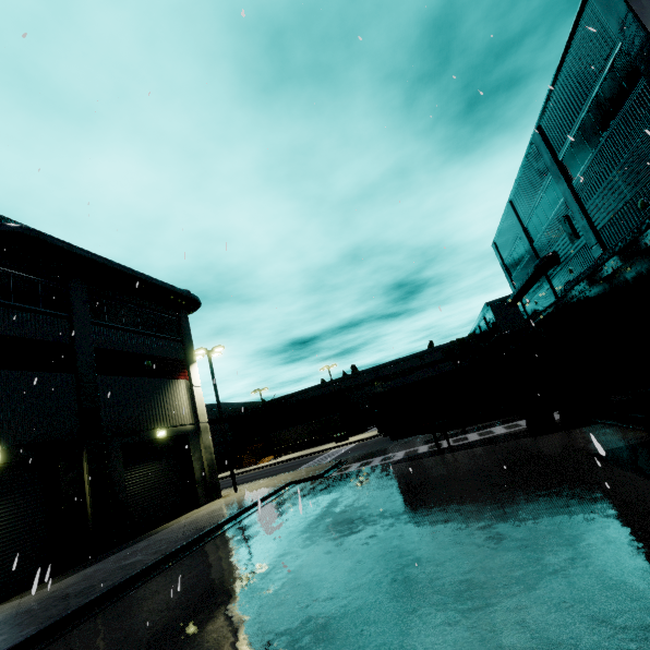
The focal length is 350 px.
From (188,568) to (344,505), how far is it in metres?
5.13

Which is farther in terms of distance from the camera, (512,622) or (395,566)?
(395,566)

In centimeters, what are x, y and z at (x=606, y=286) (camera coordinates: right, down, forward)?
(497, -67, 622)

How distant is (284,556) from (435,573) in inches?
172

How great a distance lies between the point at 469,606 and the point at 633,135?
1753cm

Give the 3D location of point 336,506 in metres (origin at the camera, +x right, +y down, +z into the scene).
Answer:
(0.39, 6.44, 12.16)

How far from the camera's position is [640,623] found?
138 inches

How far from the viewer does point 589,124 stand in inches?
637

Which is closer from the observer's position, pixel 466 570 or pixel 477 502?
pixel 466 570

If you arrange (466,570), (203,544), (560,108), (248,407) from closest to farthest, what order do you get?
(466,570) < (203,544) < (560,108) < (248,407)

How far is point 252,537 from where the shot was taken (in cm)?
1128

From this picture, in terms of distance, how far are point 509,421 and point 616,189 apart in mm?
13101

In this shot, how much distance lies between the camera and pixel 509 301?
3288cm

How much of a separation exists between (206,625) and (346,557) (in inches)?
114

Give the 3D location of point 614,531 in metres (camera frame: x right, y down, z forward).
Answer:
(4.50, 3.23, 5.39)

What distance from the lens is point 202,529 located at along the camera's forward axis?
1353 centimetres

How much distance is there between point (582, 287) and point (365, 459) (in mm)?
18426

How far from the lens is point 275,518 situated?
42.7 feet

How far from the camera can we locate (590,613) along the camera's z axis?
3.84 metres

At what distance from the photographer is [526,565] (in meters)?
5.14

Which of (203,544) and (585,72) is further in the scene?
(585,72)

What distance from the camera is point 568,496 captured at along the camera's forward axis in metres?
7.24

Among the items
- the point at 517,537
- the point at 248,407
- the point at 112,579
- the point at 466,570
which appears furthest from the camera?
the point at 248,407
